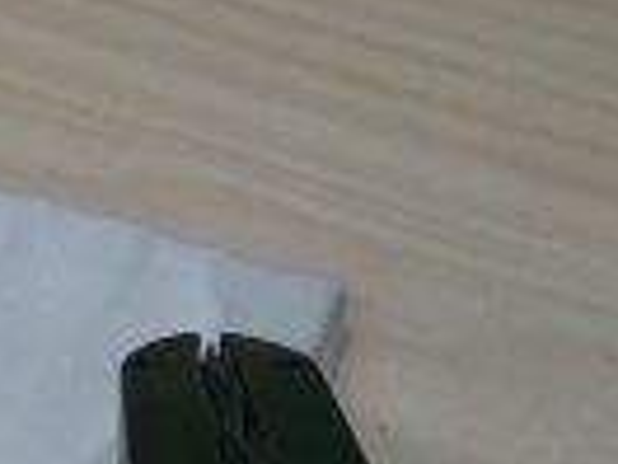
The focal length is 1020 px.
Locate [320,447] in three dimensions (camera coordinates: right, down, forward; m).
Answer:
(0.001, 0.017, 0.080)

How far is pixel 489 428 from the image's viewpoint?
147 mm

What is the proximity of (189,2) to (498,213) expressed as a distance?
0.230 ft

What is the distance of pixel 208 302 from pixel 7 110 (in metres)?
0.055

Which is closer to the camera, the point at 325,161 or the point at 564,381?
the point at 564,381

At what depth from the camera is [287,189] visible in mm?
170

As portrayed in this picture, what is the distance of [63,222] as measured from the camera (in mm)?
166

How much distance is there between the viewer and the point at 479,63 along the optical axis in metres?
0.185

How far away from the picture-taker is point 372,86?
182mm

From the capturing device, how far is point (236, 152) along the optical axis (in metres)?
0.174

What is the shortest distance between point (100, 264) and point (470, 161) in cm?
6.2

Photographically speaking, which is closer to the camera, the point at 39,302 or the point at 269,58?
the point at 39,302

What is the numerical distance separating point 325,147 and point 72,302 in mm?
49

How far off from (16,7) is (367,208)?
0.262 feet

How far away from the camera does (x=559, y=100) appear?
0.180 meters

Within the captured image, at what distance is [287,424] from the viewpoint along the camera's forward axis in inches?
3.28

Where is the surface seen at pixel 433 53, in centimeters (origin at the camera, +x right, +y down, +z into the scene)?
(2.0, -3.0, 18.6)

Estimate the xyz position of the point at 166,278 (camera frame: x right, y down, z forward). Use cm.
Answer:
(-2.3, 0.7, 16.0)

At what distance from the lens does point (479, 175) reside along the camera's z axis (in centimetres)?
17.2

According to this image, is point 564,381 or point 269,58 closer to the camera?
point 564,381
